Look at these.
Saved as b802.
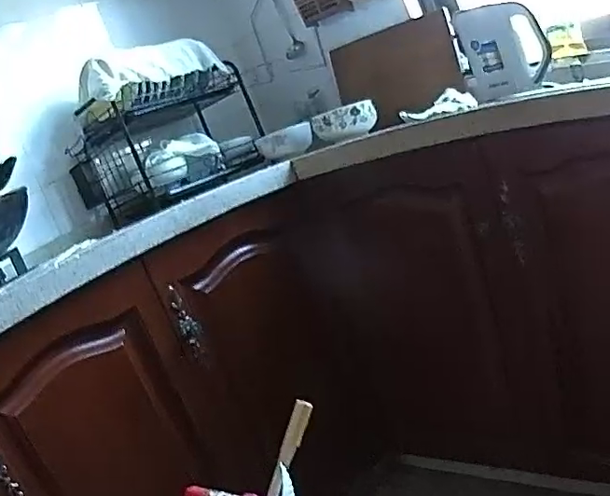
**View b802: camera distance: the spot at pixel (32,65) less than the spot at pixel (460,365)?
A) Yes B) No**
B) No

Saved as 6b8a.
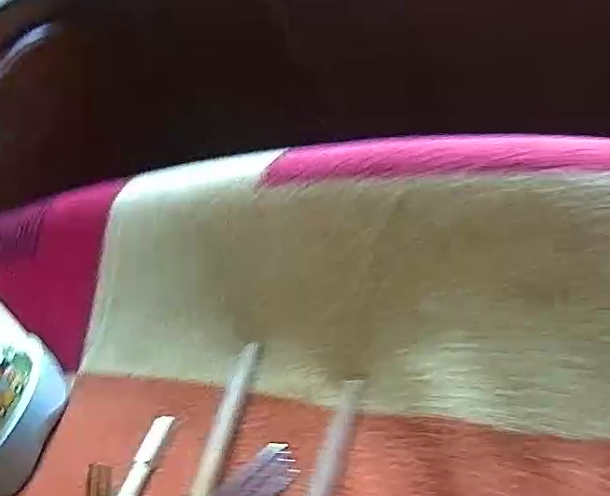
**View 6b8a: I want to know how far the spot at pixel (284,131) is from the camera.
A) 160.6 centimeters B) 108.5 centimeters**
B) 108.5 centimeters

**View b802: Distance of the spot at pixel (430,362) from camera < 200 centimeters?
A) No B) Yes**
B) Yes

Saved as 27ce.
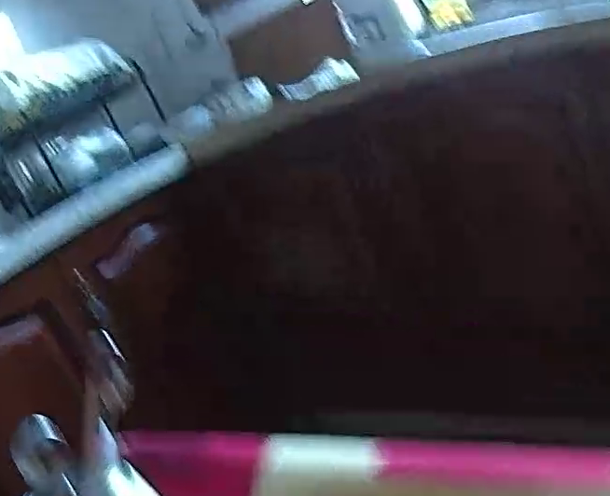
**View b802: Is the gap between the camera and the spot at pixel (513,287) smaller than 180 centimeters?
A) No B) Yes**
B) Yes

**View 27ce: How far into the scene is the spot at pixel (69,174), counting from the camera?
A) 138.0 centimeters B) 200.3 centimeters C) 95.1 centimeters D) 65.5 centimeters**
A) 138.0 centimeters

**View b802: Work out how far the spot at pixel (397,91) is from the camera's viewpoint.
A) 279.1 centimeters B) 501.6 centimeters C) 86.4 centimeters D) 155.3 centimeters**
D) 155.3 centimeters

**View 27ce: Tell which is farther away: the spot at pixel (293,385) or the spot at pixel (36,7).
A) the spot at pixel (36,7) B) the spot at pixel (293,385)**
A) the spot at pixel (36,7)

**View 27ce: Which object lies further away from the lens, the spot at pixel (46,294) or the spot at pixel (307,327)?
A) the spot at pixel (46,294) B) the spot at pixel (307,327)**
B) the spot at pixel (307,327)

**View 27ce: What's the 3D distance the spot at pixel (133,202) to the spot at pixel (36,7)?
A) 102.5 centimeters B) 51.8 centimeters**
A) 102.5 centimeters

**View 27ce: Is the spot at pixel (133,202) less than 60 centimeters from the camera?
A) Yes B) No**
B) No

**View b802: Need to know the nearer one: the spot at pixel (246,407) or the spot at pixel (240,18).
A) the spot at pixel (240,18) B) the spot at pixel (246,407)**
B) the spot at pixel (246,407)

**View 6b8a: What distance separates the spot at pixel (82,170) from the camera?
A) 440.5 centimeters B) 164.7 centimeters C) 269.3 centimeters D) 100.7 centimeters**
D) 100.7 centimeters

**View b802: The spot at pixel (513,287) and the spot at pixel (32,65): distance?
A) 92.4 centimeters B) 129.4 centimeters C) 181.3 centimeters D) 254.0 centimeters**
B) 129.4 centimeters

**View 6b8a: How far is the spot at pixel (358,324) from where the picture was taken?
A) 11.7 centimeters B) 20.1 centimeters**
B) 20.1 centimeters

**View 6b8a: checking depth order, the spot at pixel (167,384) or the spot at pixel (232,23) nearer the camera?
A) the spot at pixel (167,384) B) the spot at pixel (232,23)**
A) the spot at pixel (167,384)

